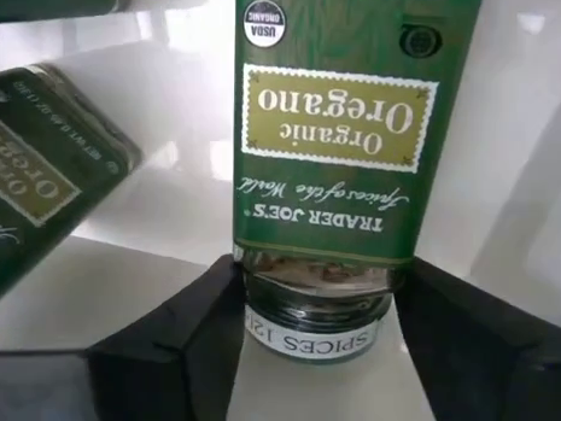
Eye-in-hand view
distance, fingertips to the green-lidded jar at (x=13, y=157) ... 8.3 cm.
